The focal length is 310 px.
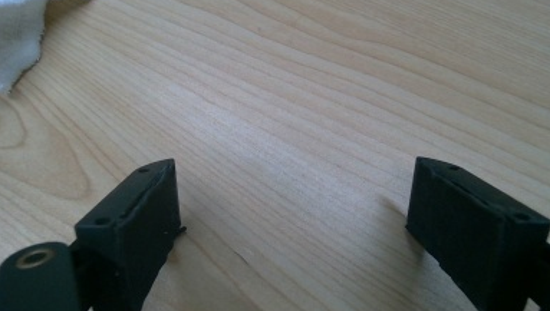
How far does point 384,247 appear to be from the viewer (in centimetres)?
10.3

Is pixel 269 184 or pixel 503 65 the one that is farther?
pixel 503 65

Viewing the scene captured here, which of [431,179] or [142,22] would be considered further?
[142,22]

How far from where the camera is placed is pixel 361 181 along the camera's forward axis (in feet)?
0.375

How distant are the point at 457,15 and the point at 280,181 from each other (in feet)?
0.431

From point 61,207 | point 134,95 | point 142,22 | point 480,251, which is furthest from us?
point 142,22

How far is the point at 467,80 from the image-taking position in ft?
0.457

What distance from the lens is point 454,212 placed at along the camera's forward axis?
7.3cm

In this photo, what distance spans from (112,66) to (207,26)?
48 mm

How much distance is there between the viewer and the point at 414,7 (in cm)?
16.2

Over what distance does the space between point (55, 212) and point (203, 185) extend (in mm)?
50

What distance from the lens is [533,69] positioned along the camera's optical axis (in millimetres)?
144

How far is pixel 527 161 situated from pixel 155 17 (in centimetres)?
17.4

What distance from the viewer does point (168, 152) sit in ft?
0.383

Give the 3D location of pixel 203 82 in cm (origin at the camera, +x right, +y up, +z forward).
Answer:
(-3.1, 3.2, 13.4)

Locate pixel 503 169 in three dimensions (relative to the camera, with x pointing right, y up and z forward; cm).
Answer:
(8.6, -0.5, 11.8)

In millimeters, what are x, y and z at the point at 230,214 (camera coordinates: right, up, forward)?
(-15, -20, 107)

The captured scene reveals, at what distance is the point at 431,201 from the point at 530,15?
149 mm

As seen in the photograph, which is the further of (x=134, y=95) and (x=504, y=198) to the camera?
(x=134, y=95)

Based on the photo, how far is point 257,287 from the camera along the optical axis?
9.5 centimetres

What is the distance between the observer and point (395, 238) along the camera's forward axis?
105 mm

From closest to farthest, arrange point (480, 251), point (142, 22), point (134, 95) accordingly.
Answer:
point (480, 251) < point (134, 95) < point (142, 22)

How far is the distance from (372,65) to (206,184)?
0.091 m
